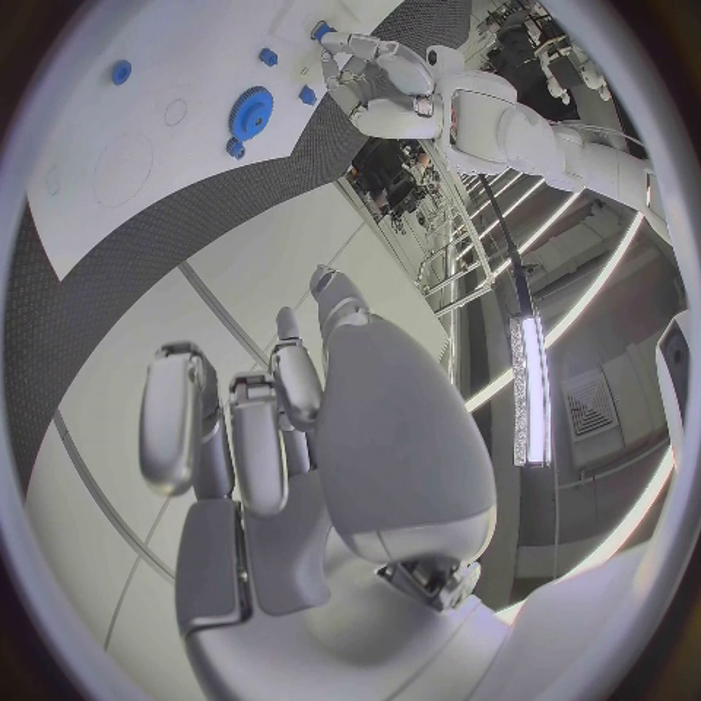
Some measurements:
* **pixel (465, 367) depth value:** 233.1 cm.
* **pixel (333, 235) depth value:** 117.4 cm.
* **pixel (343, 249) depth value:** 122.2 cm.
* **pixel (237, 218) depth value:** 35.0 cm.
